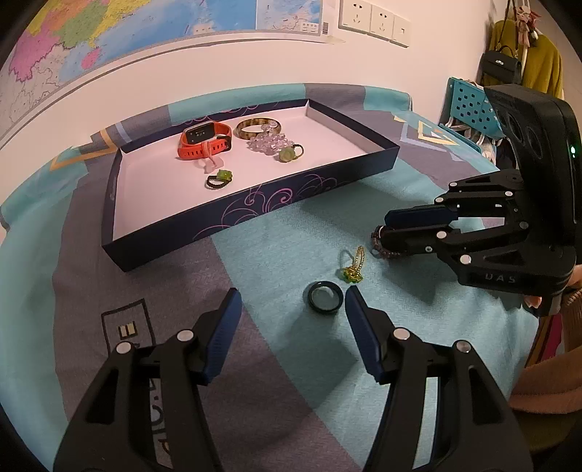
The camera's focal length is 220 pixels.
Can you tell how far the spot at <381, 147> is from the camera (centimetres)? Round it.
Around 24 cm
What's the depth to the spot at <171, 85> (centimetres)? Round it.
Around 26 cm
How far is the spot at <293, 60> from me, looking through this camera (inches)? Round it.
Around 13 in
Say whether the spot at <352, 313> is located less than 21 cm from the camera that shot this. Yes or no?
Yes
